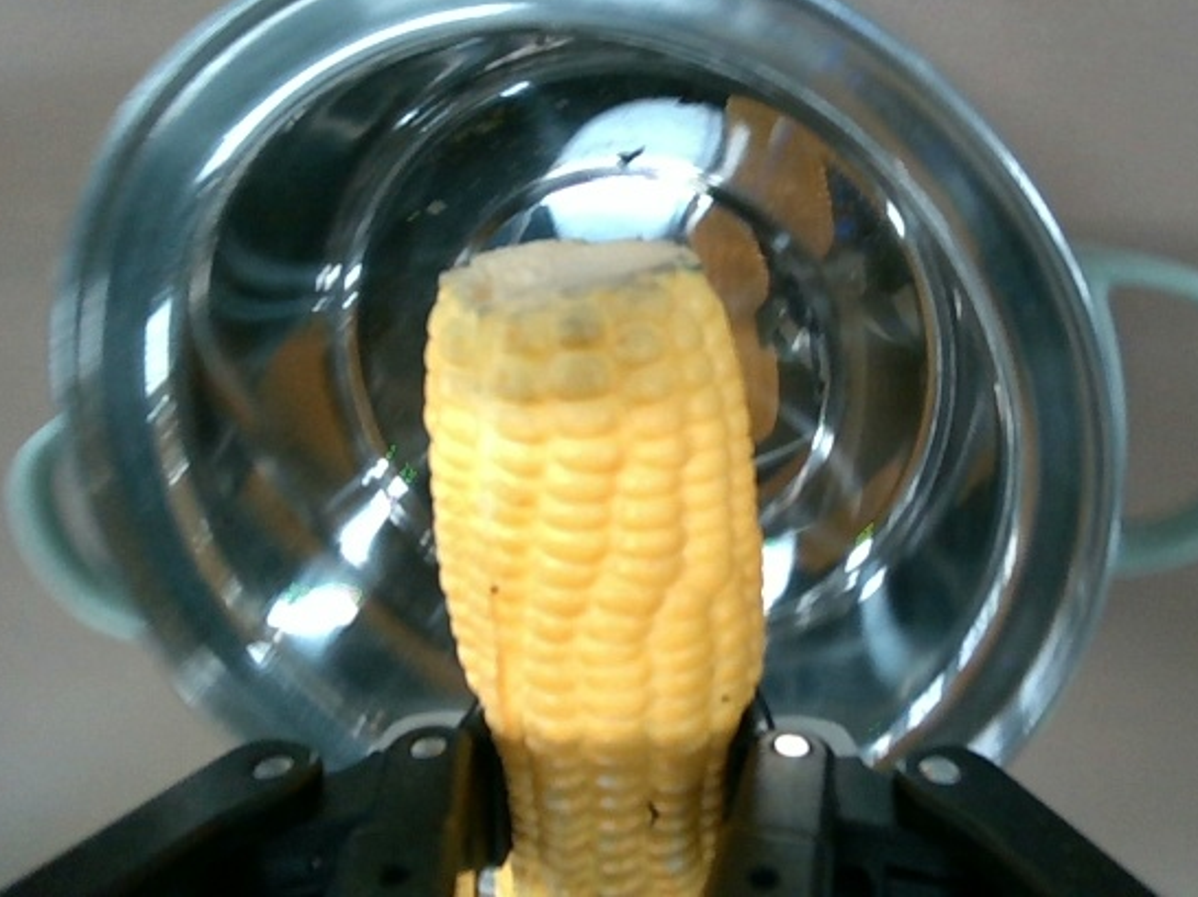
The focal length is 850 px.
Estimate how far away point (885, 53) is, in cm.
12.8
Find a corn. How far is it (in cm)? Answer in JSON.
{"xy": [602, 547], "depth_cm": 10.1}
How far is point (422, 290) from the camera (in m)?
0.268
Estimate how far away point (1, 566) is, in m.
0.380
